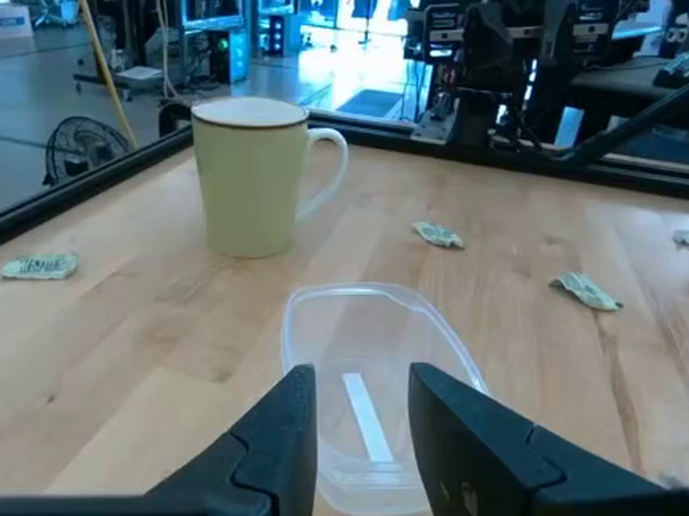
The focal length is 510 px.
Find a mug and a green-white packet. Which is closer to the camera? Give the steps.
Mug: at (255, 136), depth ≈ 38.5 cm
Green-white packet: at (577, 284), depth ≈ 44.3 cm
Depths: 38.5 < 44.3
Closer to the camera: mug
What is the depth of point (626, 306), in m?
0.421
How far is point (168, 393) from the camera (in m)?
0.304
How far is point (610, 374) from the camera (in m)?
0.343
